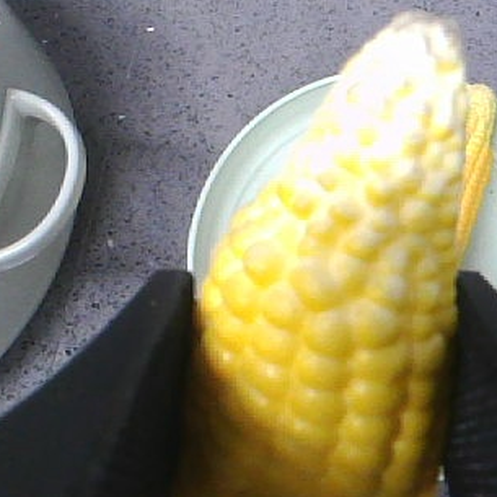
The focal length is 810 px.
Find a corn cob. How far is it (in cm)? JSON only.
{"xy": [318, 383], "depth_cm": 9.5}
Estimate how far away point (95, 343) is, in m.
0.093
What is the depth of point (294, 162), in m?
0.109
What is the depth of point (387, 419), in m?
0.097
